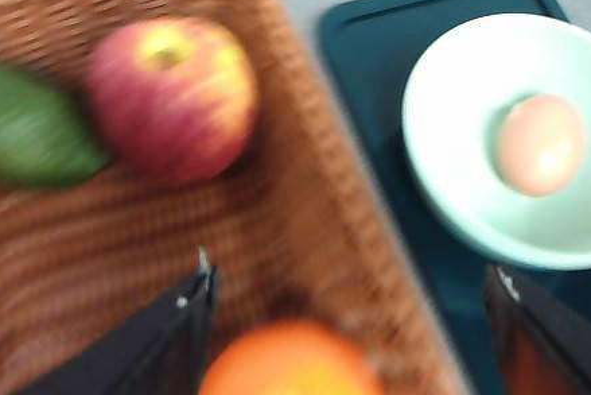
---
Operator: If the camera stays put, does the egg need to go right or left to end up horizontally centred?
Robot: left
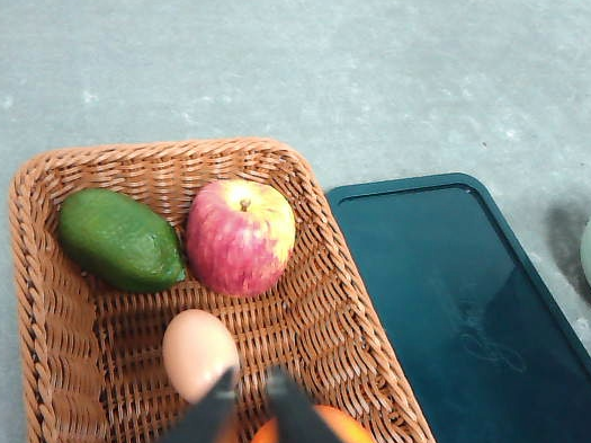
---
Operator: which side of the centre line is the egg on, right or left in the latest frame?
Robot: left
